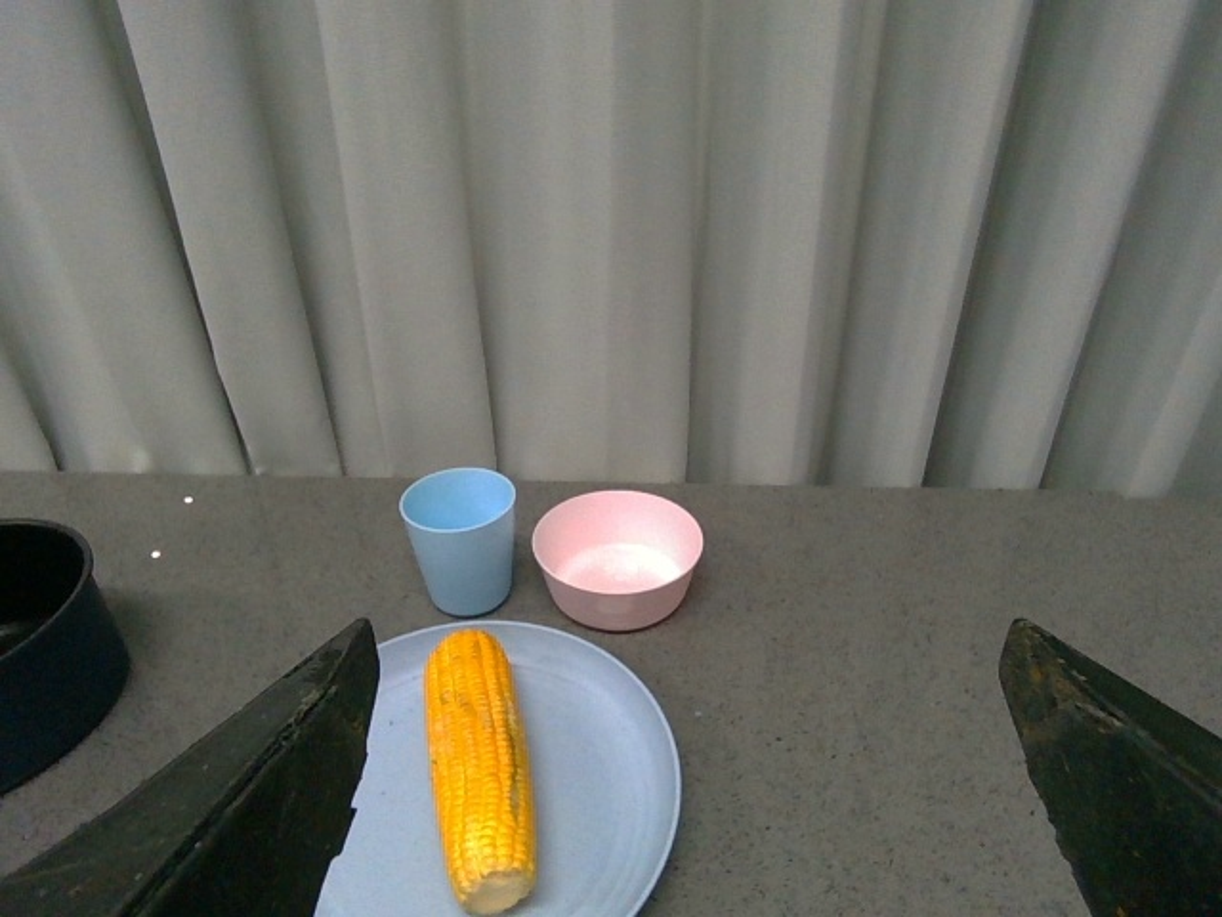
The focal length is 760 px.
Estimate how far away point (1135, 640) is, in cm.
50.5
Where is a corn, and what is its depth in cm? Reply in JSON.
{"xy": [478, 736], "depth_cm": 38.4}
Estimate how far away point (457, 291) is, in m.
0.594
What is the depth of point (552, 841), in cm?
37.7
